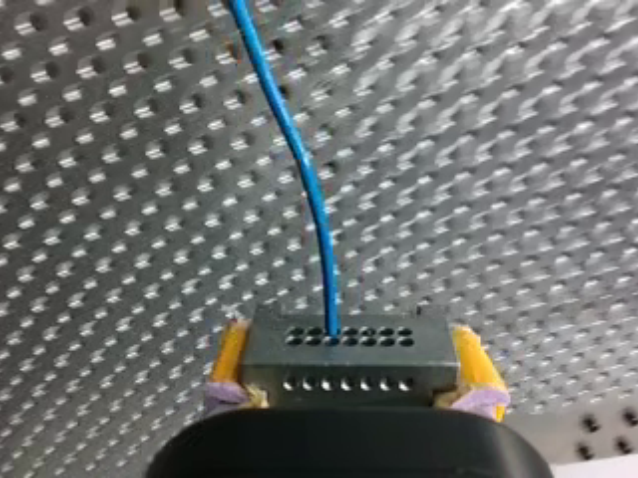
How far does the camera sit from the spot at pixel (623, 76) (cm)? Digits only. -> 28.6
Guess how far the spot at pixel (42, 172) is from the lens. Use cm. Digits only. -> 29.1
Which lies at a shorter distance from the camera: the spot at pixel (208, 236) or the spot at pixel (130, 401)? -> spot at pixel (208, 236)
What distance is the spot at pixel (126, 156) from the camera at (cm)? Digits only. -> 29.1
